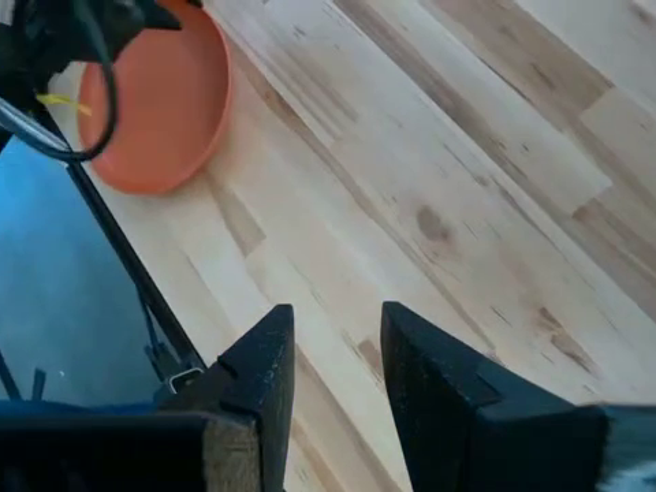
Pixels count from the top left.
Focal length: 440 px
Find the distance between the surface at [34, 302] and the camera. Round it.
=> 172cm.
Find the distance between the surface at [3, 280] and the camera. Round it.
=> 180cm.
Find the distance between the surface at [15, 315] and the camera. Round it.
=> 176cm.
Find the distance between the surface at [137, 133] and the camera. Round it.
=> 46cm.
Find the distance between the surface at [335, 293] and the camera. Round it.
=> 38cm.
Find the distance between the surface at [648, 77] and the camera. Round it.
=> 31cm.
